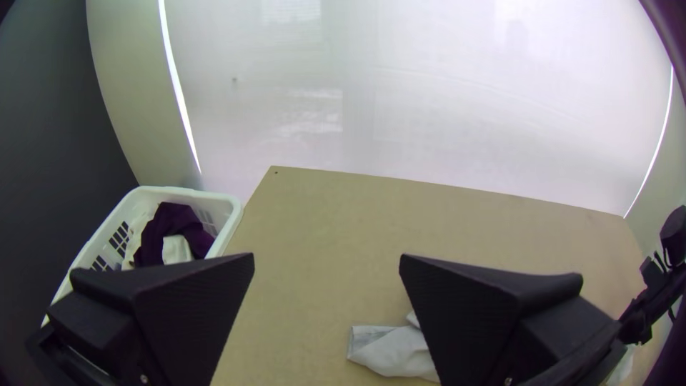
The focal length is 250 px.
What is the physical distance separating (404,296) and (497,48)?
0.548 m

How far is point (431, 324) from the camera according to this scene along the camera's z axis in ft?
0.247

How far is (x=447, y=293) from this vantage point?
6.8 centimetres

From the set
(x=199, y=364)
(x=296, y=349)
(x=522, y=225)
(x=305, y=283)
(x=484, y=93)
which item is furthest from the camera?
(x=484, y=93)

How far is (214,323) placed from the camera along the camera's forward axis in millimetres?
69

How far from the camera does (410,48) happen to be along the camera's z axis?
0.440 m

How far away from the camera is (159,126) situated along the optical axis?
0.757 m

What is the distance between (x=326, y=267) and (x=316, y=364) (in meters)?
0.150

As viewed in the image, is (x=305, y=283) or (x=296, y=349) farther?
(x=305, y=283)

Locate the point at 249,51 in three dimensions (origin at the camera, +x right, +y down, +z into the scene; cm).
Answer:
(-18.9, -36.3, 51.6)

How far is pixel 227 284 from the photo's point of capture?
0.080m

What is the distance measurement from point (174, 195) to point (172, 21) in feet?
1.687

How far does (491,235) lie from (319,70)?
51.2 centimetres

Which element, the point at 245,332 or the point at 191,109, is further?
the point at 191,109

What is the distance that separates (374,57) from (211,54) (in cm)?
43.1

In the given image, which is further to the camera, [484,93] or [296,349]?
[484,93]

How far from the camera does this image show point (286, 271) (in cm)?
36.3

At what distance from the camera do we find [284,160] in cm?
71.6

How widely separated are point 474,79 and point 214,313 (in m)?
0.610

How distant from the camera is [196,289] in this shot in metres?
0.062

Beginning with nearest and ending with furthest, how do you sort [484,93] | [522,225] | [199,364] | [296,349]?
1. [199,364]
2. [296,349]
3. [522,225]
4. [484,93]

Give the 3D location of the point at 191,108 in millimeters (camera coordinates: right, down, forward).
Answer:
(-427, -286, 668)

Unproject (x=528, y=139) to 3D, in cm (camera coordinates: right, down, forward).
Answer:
(54.1, -15.5, 47.9)
